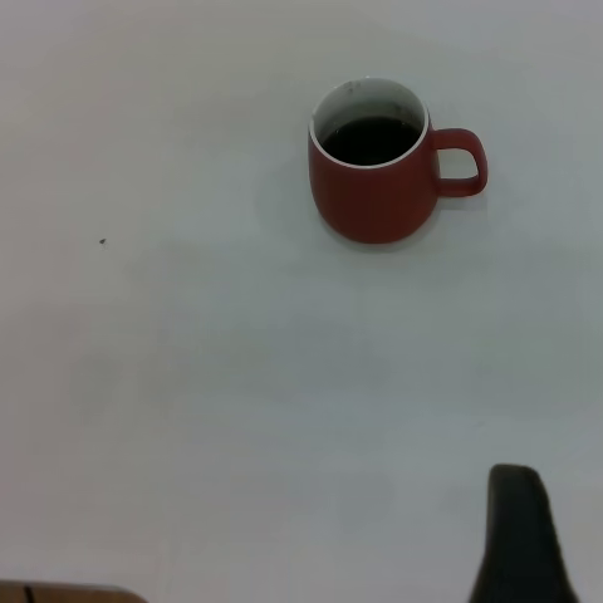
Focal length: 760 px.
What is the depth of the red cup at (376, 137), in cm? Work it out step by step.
Actual size ~ 11.2 cm
Opposite edges: (344, 84), (425, 219)
Size in the image = sqrt((425 - 344)**2 + (219 - 84)**2) = 157 px
Distance from the camera = focal length * actual size / size in the image = 760 * 11.2 / 157 = 54.2 cm
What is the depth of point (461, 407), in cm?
51.2
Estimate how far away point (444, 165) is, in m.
0.611
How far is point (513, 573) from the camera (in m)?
0.094
